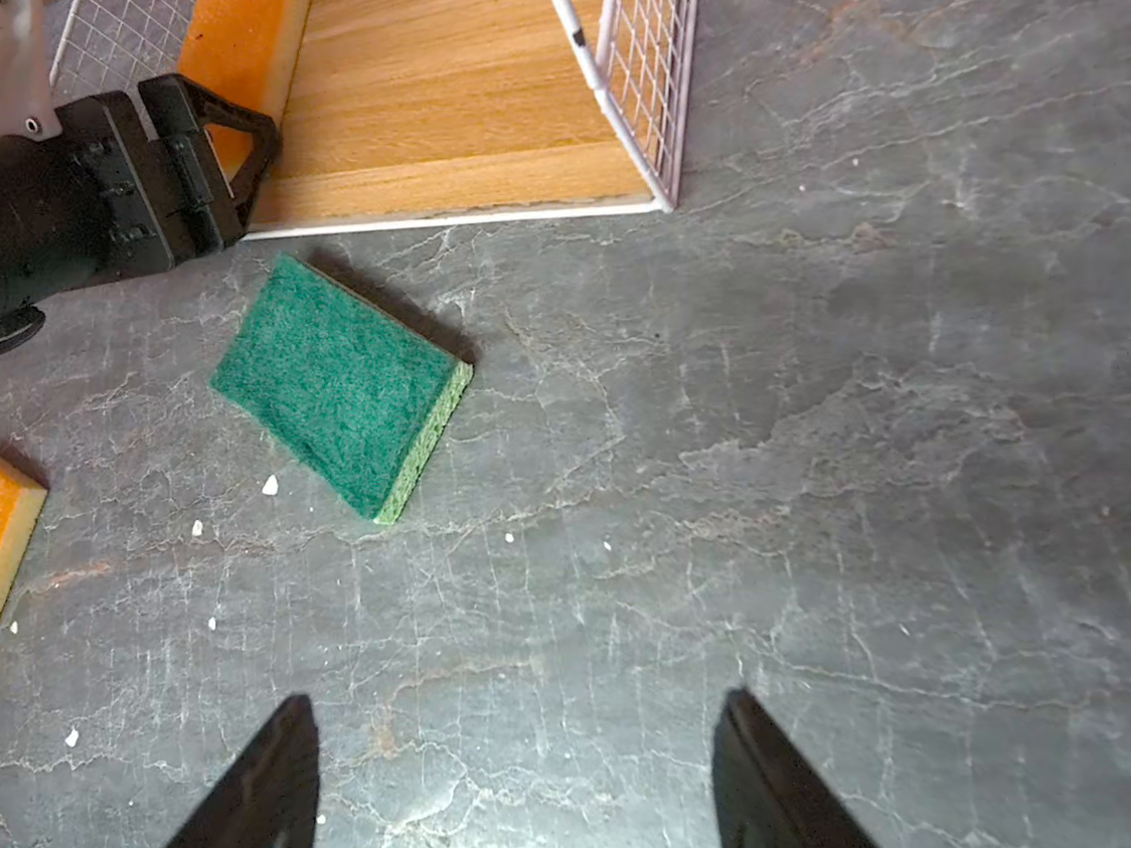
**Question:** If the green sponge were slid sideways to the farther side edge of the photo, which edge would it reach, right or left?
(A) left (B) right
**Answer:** B

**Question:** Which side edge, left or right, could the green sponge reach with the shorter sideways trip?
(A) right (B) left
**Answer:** B

